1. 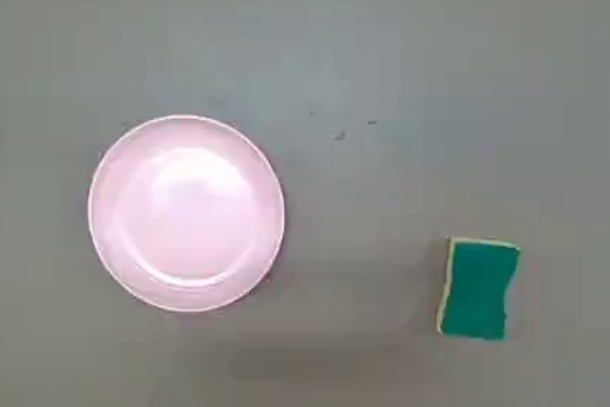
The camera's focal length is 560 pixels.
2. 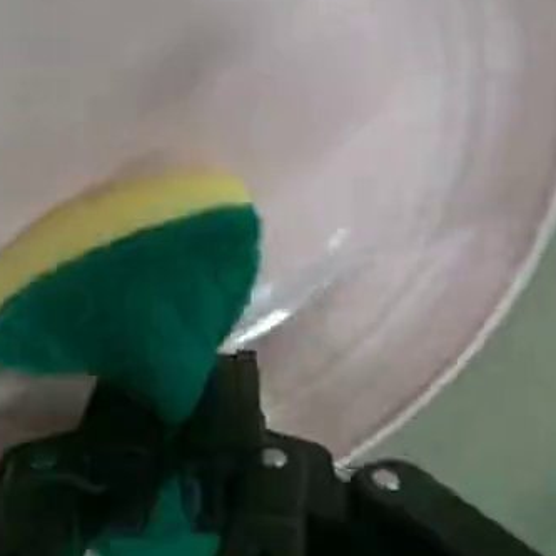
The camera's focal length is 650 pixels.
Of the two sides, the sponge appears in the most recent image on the left.
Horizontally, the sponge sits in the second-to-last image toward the right.
